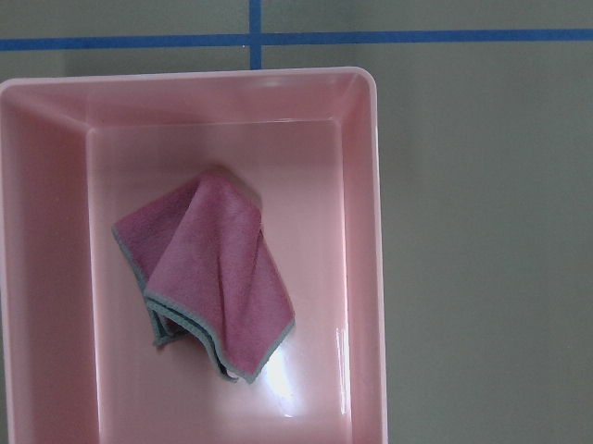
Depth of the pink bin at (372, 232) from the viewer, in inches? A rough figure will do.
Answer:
It's roughly 11 in from the lens.
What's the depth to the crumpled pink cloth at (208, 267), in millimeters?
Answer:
327 mm or so.
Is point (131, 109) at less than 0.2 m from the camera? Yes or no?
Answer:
No
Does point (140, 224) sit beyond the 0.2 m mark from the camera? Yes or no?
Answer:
Yes
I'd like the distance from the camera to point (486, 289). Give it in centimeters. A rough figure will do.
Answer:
Roughly 38 cm.
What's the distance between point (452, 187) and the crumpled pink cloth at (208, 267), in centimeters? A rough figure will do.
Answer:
That's roughly 22 cm.
